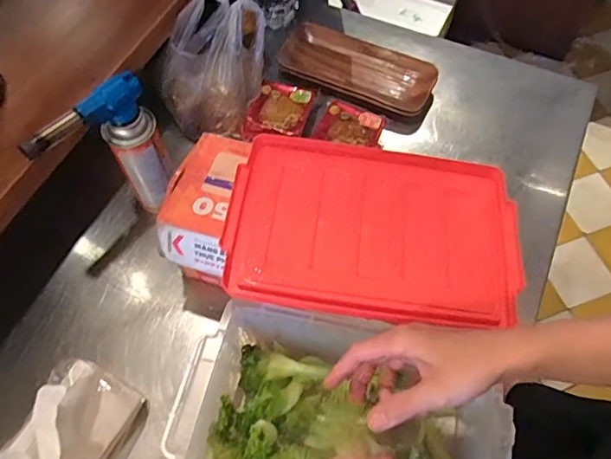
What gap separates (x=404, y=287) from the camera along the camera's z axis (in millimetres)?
532

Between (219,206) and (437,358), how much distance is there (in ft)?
1.00

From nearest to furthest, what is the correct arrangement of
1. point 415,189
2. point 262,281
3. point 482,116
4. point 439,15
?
point 262,281, point 415,189, point 482,116, point 439,15

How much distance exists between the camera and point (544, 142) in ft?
2.74

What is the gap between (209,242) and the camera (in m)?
0.57

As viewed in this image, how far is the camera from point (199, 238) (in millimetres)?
565

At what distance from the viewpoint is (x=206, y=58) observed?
0.74 m

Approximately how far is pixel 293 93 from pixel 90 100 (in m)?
0.35

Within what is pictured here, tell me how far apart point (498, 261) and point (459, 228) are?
0.06 meters

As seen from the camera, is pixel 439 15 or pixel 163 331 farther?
pixel 439 15

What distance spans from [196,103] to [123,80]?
0.638 ft

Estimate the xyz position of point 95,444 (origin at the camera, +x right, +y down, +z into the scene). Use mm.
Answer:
(-245, 251, 579)

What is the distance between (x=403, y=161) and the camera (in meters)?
0.60

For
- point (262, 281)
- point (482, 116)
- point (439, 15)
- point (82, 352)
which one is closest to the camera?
point (262, 281)

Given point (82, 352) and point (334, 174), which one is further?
point (82, 352)

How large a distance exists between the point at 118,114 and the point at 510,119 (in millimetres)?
629

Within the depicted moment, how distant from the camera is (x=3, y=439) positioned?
24.24 inches

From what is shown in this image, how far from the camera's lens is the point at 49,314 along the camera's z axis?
693 millimetres

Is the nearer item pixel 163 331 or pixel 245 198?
pixel 245 198

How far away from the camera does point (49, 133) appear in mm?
536

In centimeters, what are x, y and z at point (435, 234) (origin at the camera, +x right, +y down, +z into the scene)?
(15.0, 0.5, 57.2)

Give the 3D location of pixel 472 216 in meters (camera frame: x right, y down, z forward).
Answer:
(0.195, -0.015, 0.577)

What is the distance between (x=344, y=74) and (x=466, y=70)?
215 millimetres
